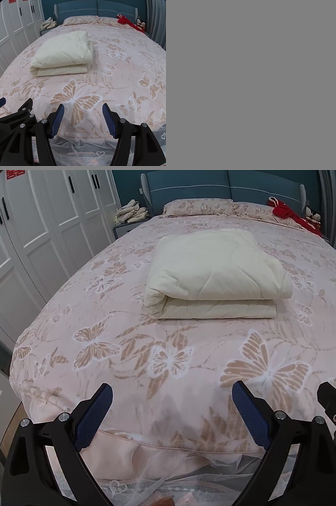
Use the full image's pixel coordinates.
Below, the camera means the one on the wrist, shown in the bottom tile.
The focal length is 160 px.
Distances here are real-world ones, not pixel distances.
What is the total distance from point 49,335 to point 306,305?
64.9 centimetres

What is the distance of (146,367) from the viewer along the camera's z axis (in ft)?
0.79

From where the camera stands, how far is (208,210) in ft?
3.50

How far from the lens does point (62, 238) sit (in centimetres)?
93.7

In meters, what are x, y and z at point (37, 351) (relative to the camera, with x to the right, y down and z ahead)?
(-0.334, 0.034, 0.304)

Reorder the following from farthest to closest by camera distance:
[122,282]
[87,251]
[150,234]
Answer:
[87,251], [150,234], [122,282]

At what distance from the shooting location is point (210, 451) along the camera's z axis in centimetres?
15.5

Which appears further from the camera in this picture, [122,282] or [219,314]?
[122,282]

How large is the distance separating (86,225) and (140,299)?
151.9 centimetres

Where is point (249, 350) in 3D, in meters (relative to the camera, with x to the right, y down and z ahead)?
(0.126, 0.020, 0.226)

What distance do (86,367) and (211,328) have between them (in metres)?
0.23

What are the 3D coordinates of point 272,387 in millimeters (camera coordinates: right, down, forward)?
(147, 70, 183)

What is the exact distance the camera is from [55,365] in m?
0.26

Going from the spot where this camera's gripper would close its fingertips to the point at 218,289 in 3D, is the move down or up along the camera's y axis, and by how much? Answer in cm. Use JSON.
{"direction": "up", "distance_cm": 10.9}

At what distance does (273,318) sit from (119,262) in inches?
21.57

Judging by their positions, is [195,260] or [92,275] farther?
[92,275]

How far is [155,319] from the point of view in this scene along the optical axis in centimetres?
30.6

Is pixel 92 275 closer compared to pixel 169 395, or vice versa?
pixel 169 395

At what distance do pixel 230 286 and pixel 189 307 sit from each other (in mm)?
80

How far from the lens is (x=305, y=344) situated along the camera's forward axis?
208 millimetres

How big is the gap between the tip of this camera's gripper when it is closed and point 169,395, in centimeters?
8.8

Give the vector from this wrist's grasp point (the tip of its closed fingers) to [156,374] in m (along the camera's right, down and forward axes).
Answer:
(-0.019, 0.018, 0.099)

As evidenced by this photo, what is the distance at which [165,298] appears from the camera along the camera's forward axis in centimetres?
26.1

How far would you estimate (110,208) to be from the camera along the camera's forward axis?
140.3 centimetres

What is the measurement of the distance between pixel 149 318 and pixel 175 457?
0.25m

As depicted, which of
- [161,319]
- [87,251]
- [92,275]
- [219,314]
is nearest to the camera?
[219,314]

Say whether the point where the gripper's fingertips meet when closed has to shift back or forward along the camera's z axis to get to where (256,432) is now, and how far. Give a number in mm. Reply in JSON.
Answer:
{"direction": "back", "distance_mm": 62}
